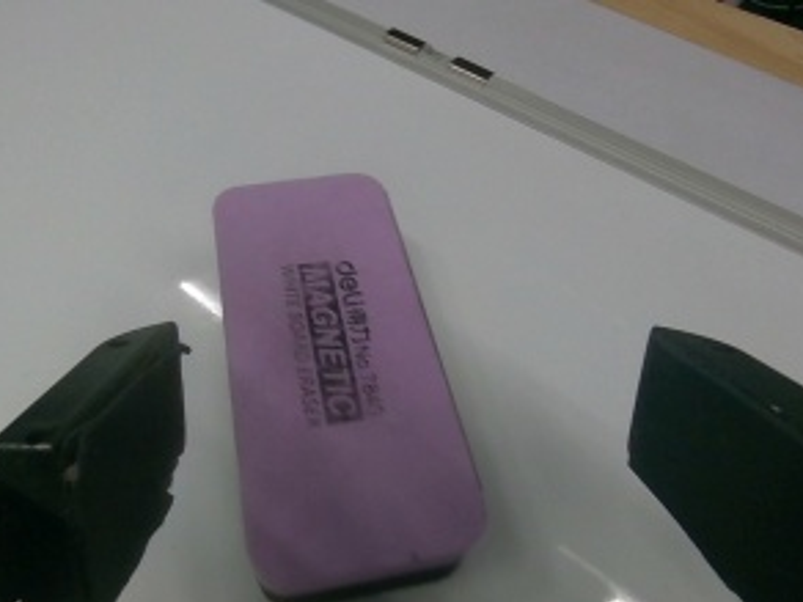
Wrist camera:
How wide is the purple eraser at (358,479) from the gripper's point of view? approx. 5 cm
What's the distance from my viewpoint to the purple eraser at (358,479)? approx. 13 cm
